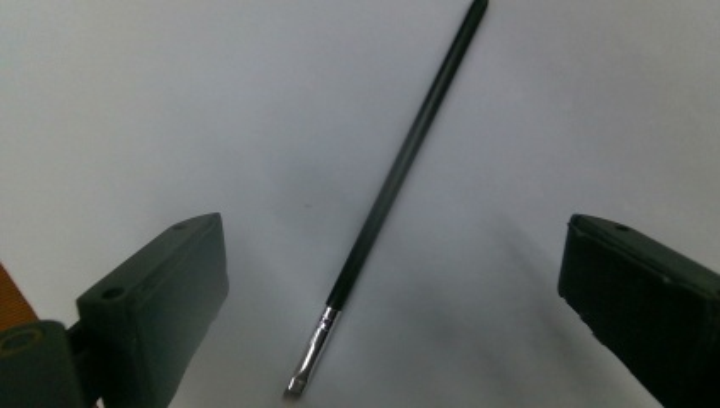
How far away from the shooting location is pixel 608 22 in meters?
0.12

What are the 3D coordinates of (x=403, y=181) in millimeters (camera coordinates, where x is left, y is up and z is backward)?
(-15, 7, -125)

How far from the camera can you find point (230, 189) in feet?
0.43

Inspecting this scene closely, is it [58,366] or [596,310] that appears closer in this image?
[58,366]

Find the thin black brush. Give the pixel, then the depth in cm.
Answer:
(399, 165), 12.4 cm

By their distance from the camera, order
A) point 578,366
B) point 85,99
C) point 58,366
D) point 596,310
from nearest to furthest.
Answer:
1. point 58,366
2. point 596,310
3. point 578,366
4. point 85,99

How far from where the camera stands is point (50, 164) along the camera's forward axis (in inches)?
5.43

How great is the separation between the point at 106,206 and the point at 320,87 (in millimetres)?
90

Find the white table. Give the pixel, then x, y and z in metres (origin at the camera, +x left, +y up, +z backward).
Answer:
(170, 102), at (0.069, 0.037, -0.134)

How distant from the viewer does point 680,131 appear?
4.61 inches

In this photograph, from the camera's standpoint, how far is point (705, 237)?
0.377ft

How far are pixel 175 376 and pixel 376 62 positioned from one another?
108 millimetres

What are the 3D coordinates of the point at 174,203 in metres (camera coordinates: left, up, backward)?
(0.067, 0.000, -0.133)

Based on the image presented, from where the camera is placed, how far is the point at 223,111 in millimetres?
132

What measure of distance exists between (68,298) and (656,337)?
6.88 inches

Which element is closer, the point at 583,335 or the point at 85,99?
the point at 583,335

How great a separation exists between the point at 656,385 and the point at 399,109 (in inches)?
3.81

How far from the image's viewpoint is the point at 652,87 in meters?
0.12

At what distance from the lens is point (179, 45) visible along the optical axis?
0.443ft
